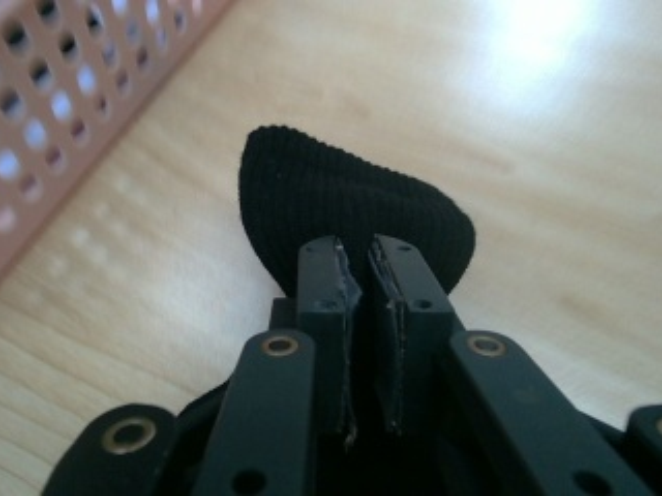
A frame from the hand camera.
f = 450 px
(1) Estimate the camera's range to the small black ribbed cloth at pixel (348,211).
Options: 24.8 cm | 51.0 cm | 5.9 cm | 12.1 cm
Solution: 12.1 cm
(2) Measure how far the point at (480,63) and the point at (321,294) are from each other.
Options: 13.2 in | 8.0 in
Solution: 8.0 in
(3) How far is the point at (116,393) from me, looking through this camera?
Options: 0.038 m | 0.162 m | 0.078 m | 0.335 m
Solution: 0.162 m
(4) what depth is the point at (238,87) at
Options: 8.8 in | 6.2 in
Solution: 8.8 in
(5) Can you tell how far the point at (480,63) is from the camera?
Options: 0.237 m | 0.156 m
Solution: 0.237 m
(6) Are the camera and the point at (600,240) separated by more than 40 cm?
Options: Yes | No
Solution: No
